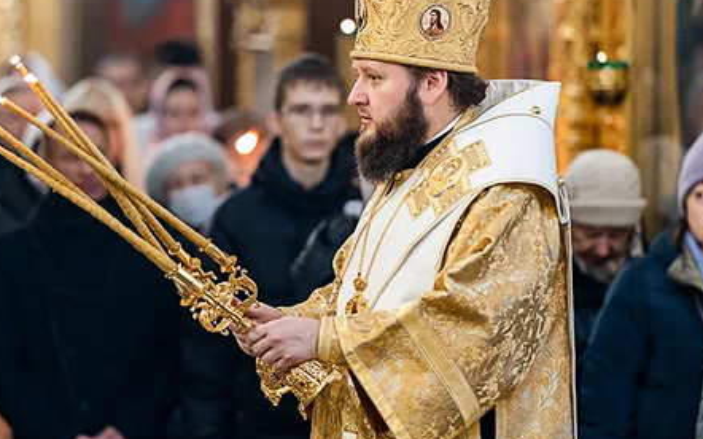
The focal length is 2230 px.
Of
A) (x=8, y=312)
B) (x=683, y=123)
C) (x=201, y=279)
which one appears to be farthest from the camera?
(x=683, y=123)

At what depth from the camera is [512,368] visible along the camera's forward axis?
168 inches

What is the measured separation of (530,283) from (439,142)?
0.41m

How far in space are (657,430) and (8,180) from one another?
2742mm

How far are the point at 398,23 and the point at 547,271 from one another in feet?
1.99

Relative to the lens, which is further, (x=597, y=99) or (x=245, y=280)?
(x=597, y=99)

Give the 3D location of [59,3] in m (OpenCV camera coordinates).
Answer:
(-2.39, -1.76, 18.25)

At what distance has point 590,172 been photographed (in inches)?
244

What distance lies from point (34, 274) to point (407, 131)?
1.96 metres

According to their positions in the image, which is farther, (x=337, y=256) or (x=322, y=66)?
(x=322, y=66)

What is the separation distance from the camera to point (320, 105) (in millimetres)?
6229

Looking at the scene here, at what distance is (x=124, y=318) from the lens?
616 centimetres

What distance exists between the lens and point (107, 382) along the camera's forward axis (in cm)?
612

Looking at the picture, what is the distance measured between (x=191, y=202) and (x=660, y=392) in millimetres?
2521

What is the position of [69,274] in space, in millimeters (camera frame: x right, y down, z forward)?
(-783, 152, 6183)

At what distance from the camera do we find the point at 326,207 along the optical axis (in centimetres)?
618

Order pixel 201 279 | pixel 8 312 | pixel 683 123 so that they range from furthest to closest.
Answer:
pixel 683 123
pixel 8 312
pixel 201 279

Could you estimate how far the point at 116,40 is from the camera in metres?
19.1

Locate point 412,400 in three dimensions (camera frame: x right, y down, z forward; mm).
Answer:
(115, 339, 4185)

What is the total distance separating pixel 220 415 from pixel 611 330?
3.87 ft

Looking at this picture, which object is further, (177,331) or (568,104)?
(568,104)

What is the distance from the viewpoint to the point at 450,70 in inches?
178

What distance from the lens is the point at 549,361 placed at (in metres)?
4.40
